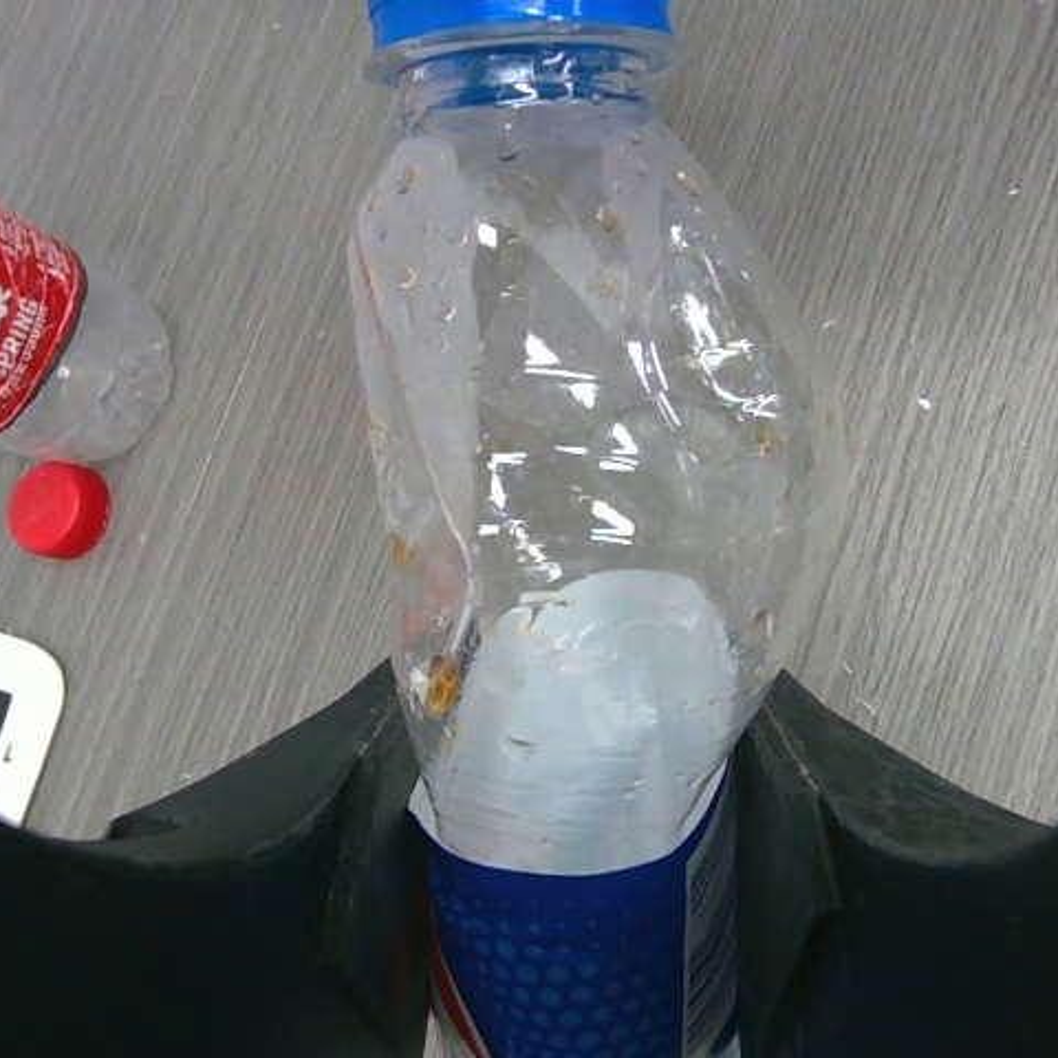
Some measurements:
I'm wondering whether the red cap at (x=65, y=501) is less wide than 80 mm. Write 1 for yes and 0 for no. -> 1
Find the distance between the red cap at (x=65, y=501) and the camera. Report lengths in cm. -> 30.1
